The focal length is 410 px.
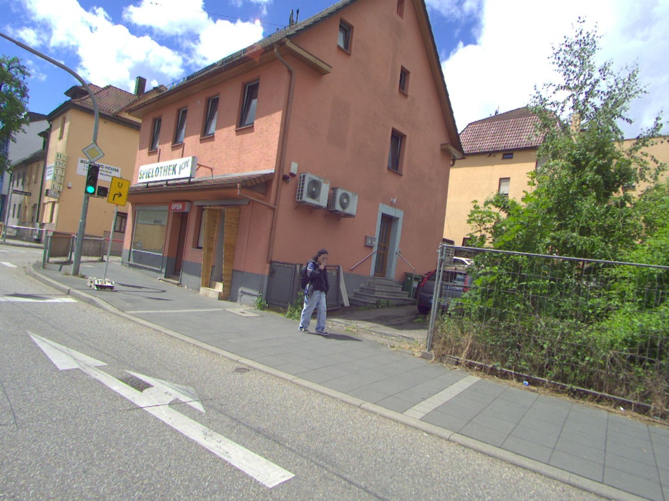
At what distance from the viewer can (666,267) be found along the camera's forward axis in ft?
17.8

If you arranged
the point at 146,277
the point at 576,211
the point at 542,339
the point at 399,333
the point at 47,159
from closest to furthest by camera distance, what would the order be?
the point at 542,339
the point at 576,211
the point at 399,333
the point at 146,277
the point at 47,159

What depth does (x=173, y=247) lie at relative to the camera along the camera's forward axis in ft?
47.7

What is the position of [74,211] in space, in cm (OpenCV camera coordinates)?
(-1626, -236, 2588)

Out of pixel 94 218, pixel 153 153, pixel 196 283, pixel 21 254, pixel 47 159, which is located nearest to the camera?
pixel 196 283

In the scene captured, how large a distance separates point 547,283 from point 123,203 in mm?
9455

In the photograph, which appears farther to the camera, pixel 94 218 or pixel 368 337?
pixel 94 218

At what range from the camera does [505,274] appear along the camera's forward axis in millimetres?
6551

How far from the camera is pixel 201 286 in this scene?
12.6 meters

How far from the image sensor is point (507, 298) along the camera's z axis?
274 inches

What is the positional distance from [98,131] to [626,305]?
29264 millimetres

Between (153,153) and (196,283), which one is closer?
(196,283)

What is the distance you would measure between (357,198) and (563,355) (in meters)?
7.25

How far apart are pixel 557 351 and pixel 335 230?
24.1 feet

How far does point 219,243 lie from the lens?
12.3m

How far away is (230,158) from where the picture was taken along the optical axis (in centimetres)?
1233

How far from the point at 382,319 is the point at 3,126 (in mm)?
35988

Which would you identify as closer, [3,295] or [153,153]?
[3,295]

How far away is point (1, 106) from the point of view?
3086 centimetres

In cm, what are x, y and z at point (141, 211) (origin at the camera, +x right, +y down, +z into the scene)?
(-784, -152, 1676)

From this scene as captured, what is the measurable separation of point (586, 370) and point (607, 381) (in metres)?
0.28

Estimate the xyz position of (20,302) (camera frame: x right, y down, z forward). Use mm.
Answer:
(-5921, 950, 7777)

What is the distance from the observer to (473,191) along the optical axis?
111 ft
